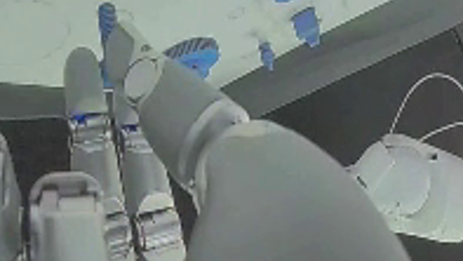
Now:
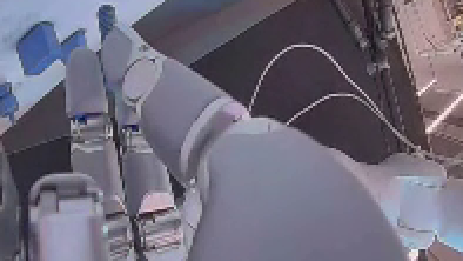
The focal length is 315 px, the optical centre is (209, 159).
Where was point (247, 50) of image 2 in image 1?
[387, 77]
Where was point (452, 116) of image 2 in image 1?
out of view
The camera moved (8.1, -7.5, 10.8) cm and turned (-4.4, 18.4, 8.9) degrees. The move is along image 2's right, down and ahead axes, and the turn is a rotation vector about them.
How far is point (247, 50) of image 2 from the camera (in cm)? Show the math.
Match in image 1: (387, 77)
Lens distortion: too large to triangulate
Depth: about 65.0 cm
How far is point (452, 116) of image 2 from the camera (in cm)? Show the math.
Match in image 1: out of view, so can't triangulate
Depth: about 356.8 cm
